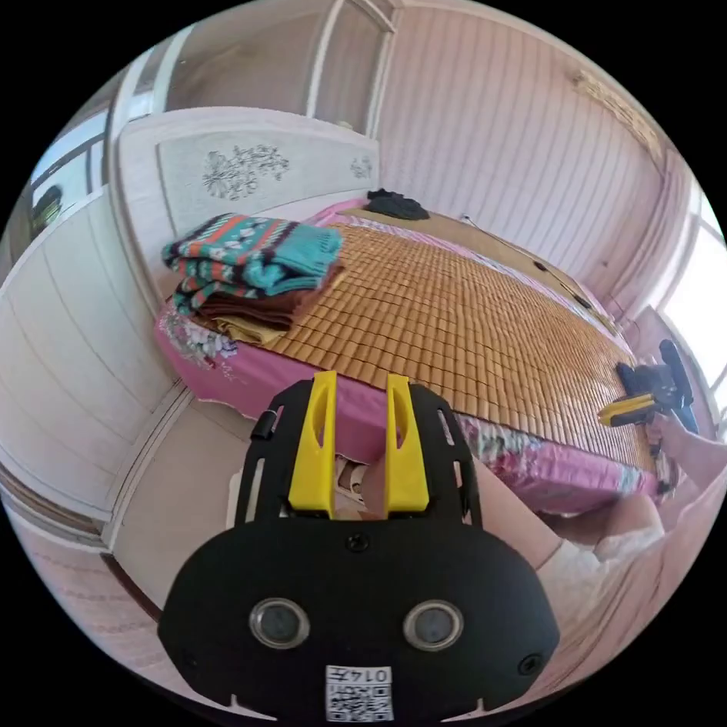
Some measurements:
Checking: how far is the floor at pixel (187,487) from my camera right now? Measure in m. Digits only. -> 0.627
Checking: how far is the spot at (306,492) from my camera right now? Measure in m. Digits only. -> 0.061
Checking: how far is the spot at (205,508) from my camera right now? Measure in m. Digits only. -> 0.597
